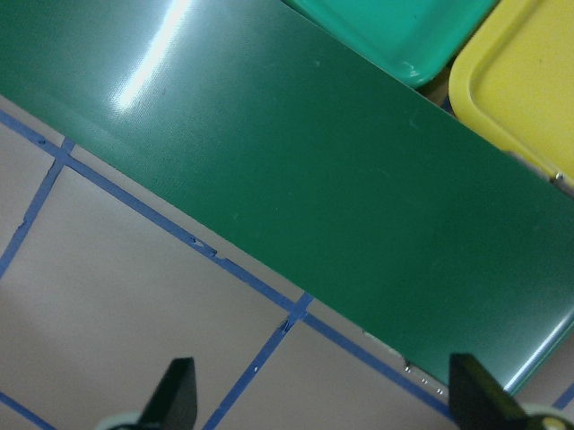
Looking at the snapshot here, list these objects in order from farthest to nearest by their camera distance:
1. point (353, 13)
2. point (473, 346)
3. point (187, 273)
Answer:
1. point (187, 273)
2. point (353, 13)
3. point (473, 346)

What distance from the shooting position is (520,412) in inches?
4.32

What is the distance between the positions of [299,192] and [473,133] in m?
0.116

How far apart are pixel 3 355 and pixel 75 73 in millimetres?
297

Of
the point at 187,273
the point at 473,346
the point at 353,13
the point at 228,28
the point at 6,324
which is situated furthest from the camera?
the point at 6,324

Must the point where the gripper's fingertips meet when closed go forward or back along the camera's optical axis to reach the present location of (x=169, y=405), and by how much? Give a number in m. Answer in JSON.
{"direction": "back", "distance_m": 0.044}

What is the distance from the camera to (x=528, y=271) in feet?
0.903

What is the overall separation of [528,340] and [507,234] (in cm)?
7.7

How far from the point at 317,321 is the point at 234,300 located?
0.076 m

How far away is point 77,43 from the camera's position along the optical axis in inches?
10.72

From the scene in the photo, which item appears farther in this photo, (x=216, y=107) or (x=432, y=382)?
(x=432, y=382)

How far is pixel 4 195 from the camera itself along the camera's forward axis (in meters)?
0.372

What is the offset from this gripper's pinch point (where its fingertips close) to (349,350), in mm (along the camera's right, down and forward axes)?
(42, 63, 211)

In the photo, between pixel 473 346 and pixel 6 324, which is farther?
pixel 6 324

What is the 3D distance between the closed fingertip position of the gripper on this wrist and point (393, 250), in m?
0.137

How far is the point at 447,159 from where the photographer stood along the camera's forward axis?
26.6cm

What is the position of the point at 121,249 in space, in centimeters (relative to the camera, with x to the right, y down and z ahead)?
(-14.9, 3.1, 37.2)

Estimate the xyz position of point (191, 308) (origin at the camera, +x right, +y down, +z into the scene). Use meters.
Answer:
(-0.088, 0.085, 0.377)

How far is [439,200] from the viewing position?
0.890 feet

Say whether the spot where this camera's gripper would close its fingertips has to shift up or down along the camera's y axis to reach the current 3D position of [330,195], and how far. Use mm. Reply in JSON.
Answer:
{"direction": "up", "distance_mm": 70}

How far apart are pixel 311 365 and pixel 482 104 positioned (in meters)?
0.263

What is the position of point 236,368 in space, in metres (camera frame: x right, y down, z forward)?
(-0.048, 0.142, 0.385)

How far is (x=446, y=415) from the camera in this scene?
0.376 meters

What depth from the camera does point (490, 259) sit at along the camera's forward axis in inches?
10.85

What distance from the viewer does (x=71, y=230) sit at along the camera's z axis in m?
0.372

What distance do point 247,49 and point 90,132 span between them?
0.120 metres

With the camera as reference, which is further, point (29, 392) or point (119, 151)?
point (29, 392)
